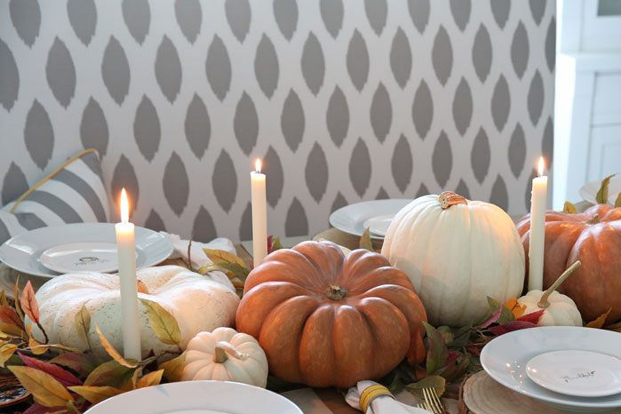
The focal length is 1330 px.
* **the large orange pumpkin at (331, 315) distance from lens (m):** 1.75
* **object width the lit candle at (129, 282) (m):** 0.02
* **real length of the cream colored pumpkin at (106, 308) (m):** 0.27
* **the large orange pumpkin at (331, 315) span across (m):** 0.24
